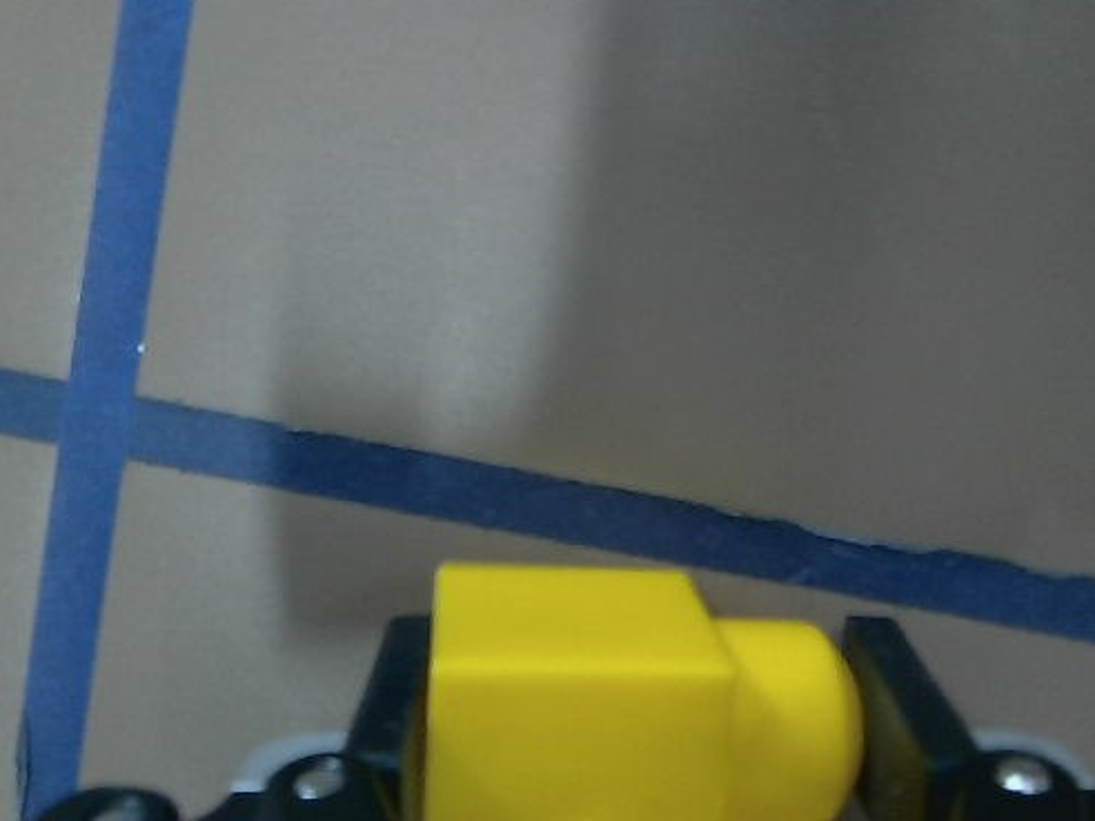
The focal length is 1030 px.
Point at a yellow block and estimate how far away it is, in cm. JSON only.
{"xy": [590, 693], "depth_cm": 12.6}
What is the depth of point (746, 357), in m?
0.154
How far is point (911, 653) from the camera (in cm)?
14.0
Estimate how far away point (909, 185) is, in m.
0.150
